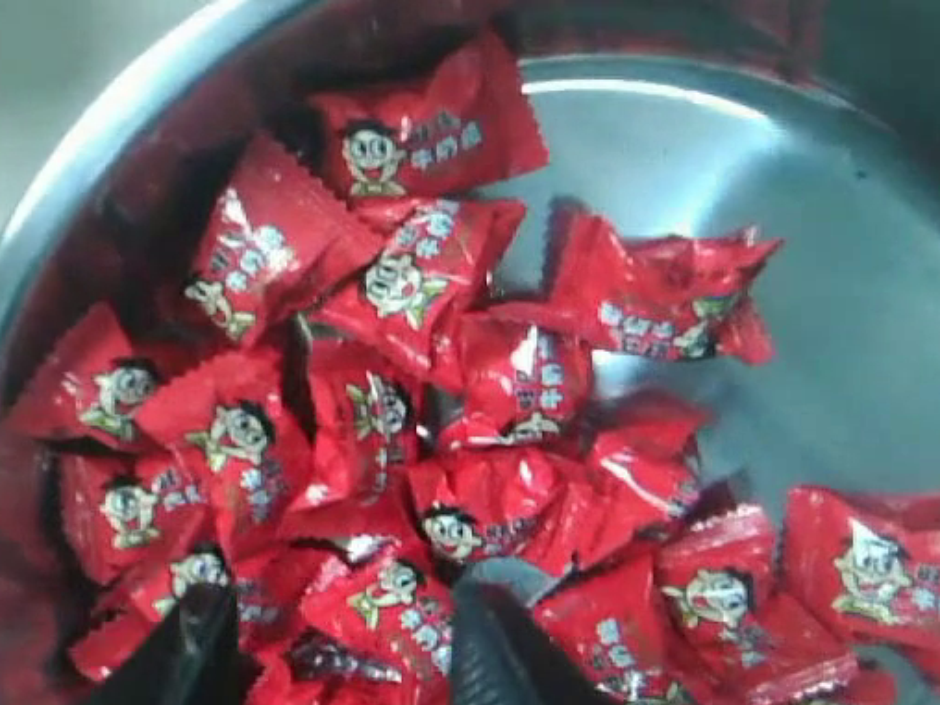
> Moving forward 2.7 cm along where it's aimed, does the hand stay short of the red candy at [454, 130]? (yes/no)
Yes.
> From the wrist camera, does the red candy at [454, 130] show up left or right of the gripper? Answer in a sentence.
The side of the gripper that the red candy at [454, 130] is on is the right.
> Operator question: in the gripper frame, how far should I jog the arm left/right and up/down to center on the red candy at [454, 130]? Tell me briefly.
Shift 1.9 cm right and 6.1 cm up.
